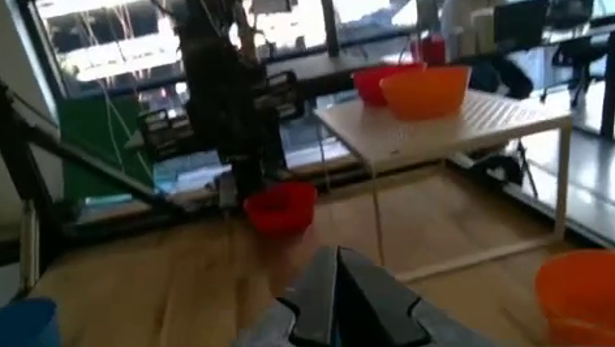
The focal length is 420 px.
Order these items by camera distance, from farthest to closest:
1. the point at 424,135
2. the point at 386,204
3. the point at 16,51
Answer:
the point at 16,51, the point at 386,204, the point at 424,135

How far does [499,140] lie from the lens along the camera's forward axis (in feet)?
1.508

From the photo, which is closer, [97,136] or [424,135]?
[424,135]

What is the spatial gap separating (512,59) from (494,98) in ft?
7.140

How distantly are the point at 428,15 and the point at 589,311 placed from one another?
3.371m

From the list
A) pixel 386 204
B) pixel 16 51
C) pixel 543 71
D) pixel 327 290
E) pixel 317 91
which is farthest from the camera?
pixel 543 71

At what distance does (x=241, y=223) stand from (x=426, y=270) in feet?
1.101

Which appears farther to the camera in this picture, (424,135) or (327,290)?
(424,135)

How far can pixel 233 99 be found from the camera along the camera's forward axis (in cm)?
49.9

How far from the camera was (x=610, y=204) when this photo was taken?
2011 millimetres

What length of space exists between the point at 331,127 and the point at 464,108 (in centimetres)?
17.5

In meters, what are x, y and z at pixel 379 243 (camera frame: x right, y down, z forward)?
(0.089, 0.086, 0.533)

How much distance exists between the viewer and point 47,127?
719 mm

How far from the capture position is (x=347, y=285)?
0.279 ft

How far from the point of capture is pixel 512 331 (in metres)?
0.397

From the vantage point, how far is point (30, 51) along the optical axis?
3010 millimetres

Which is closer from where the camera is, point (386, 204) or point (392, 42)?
point (386, 204)

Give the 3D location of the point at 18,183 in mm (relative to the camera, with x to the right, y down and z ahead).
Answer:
(-469, 16, 689)

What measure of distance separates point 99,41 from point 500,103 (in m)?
3.266

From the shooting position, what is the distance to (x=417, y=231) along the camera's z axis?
60.0cm

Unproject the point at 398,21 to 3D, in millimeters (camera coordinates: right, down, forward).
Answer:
(701, -1174, 3420)

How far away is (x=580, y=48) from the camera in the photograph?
2824mm
